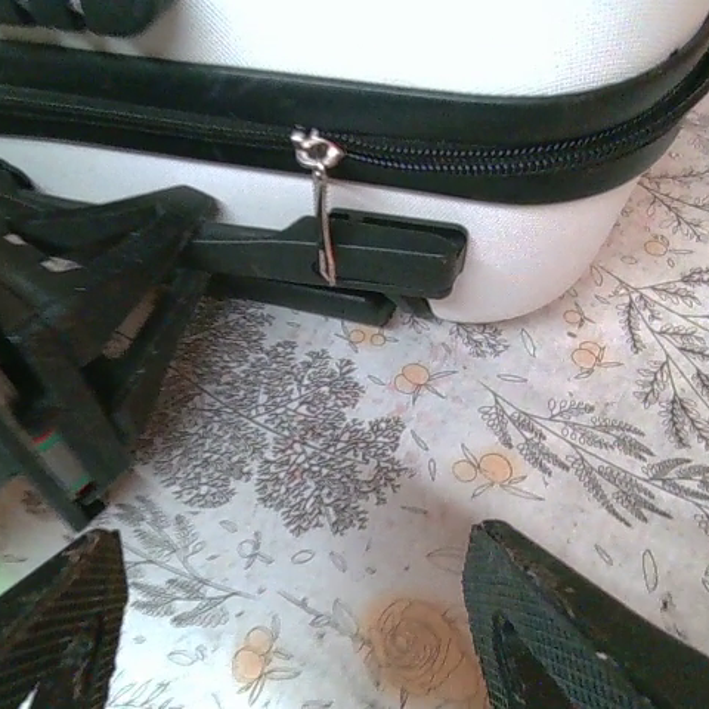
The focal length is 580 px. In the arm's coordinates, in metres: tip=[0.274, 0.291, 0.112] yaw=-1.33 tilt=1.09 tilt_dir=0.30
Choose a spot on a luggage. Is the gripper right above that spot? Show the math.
Luggage: at (401, 37)
Going straight down, the gripper lands at: (334, 652)
Error right in the image ≈ 0.029 m
Error up in the image ≈ 0.102 m
Image right, in the arm's axes = (cos(yaw), sin(yaw)) = (cos(-1.33), sin(-1.33)) = (0.238, -0.971)
Image up, in the arm's axes = (-sin(yaw), cos(yaw)) = (0.971, 0.238)
Move = error right · image right + error up · image up = 0.029 · (0.238, -0.971) + 0.102 · (0.971, 0.238) = (0.106, -0.004) m
Target = tip + move = (0.274, 0.291) + (0.106, -0.004) = (0.380, 0.287) m
Distance to move = √(0.106² + (-0.004)²) = 0.106 m
Lined up (within 0.02 m)? 0.106 ≥ 0.02, so no
